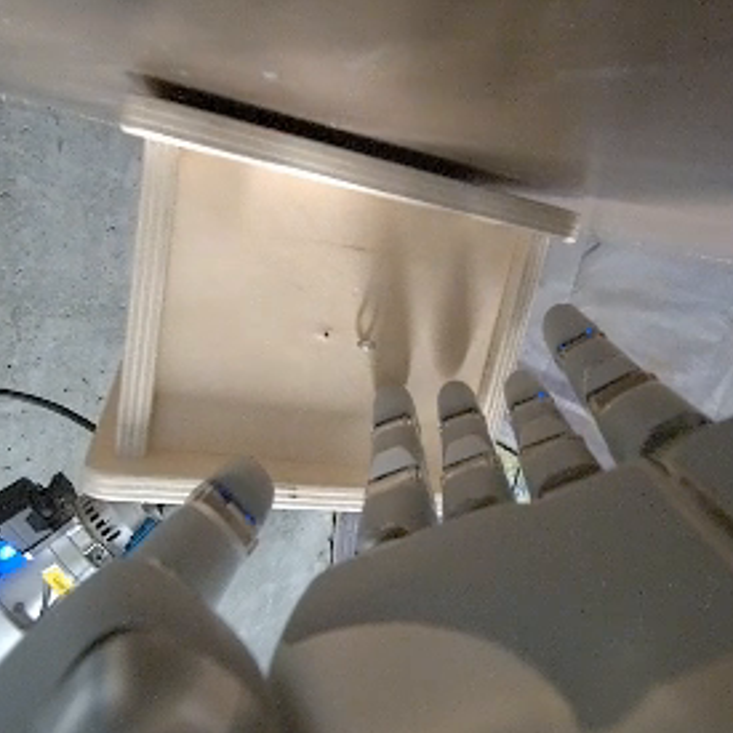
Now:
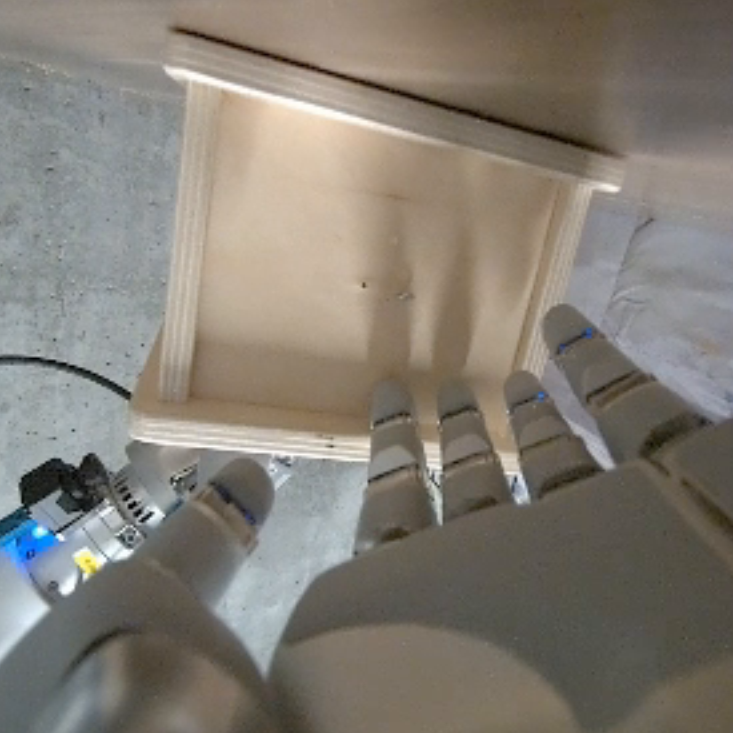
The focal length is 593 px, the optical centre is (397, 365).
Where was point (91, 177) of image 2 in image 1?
[49, 202]
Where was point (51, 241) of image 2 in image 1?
[7, 267]
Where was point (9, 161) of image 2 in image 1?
out of view
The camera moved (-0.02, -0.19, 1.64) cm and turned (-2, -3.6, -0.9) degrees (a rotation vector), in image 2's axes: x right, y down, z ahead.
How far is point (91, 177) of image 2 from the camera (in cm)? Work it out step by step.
Match in image 1: (49, 202)
Lens distortion: small, but non-square pixels can throw off triangulation
Estimated depth ≈ 86.3 cm
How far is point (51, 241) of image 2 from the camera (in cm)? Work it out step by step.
Match in image 1: (7, 267)
Lens distortion: small, but non-square pixels can throw off triangulation
Estimated depth ≈ 85.6 cm
